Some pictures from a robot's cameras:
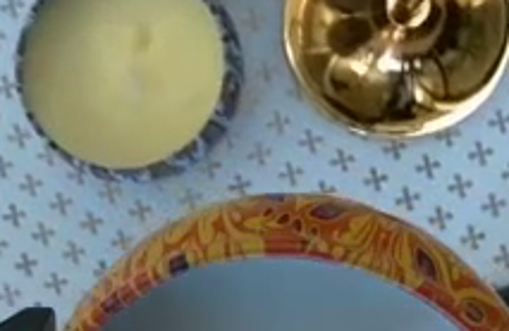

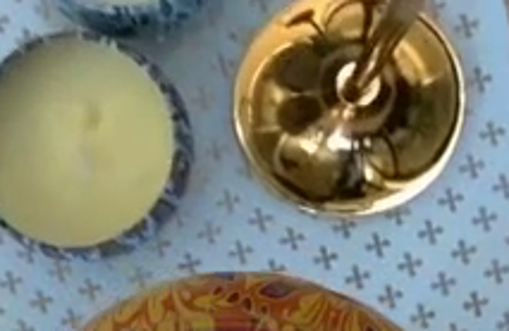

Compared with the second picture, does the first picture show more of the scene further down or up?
down

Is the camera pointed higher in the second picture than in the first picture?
yes

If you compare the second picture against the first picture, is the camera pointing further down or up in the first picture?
down

